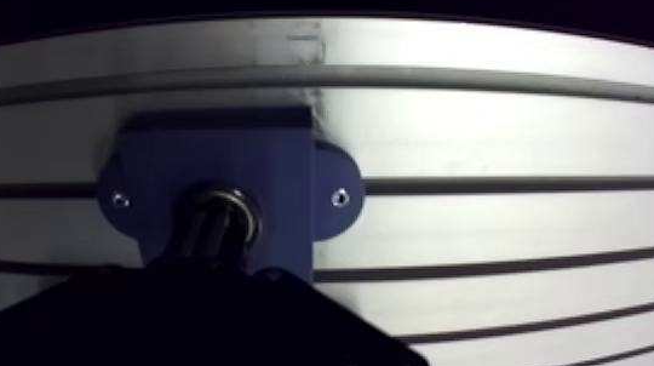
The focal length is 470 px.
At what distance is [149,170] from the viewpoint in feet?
0.555

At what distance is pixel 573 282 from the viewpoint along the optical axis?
24.4 cm

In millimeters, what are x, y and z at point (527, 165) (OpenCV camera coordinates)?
(95, -8, 204)

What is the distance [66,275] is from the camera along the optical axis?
223 millimetres

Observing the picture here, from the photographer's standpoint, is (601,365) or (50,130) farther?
(601,365)

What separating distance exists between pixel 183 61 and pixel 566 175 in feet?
0.605

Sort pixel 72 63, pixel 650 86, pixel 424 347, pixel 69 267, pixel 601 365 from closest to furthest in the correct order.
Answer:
pixel 72 63
pixel 650 86
pixel 69 267
pixel 424 347
pixel 601 365

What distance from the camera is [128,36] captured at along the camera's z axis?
0.549 feet

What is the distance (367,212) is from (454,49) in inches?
3.25

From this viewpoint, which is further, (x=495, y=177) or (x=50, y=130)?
(x=495, y=177)

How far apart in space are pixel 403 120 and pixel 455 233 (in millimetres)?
66

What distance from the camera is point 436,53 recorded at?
17.9 centimetres

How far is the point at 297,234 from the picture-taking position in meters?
0.185

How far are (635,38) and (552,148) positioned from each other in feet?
0.236

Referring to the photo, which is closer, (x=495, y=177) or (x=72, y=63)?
(x=72, y=63)

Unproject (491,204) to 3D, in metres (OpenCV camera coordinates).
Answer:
(0.079, 0.010, 0.214)

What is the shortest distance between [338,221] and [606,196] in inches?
5.78

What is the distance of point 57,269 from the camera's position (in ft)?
0.729

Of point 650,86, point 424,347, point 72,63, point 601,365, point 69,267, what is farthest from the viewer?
point 601,365

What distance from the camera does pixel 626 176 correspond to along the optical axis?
0.718 ft

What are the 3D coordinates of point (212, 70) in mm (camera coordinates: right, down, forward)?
(-46, -46, 181)

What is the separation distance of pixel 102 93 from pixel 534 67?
18.6 centimetres

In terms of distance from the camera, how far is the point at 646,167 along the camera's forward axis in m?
0.210
